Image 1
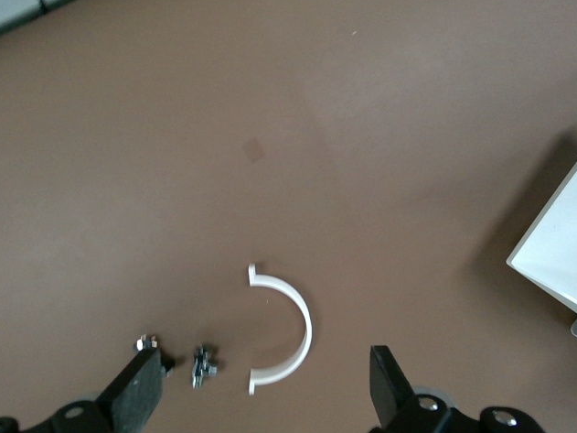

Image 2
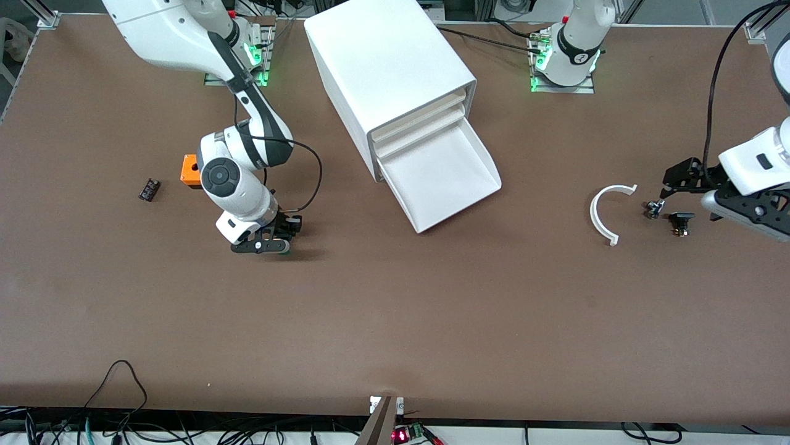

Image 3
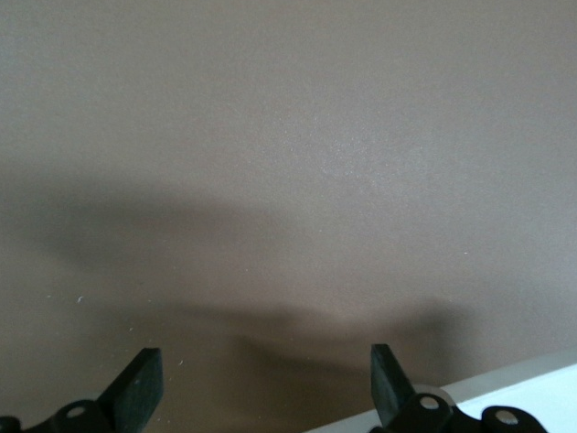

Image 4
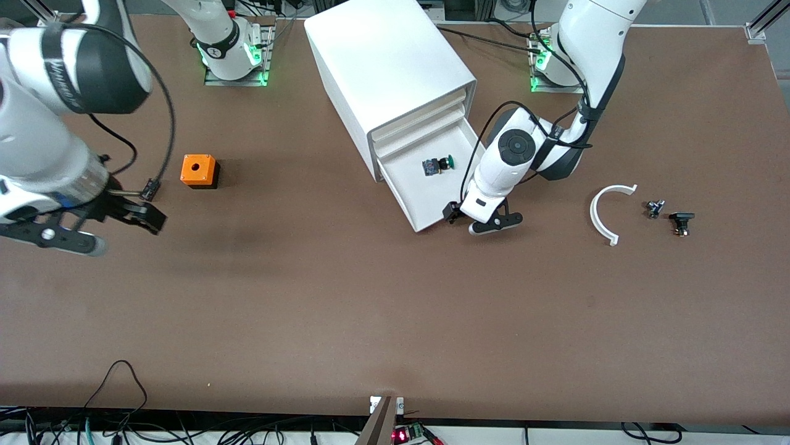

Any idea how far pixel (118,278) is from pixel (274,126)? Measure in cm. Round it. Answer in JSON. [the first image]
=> {"answer_cm": 32}
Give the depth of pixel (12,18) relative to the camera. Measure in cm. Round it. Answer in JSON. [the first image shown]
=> {"answer_cm": 48}
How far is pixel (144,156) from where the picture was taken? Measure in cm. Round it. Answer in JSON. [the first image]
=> {"answer_cm": 51}
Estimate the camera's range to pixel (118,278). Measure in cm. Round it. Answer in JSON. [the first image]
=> {"answer_cm": 53}
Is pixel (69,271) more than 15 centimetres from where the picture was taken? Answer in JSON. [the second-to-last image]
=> {"answer": true}
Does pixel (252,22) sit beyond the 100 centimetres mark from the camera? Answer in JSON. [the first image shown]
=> {"answer": false}
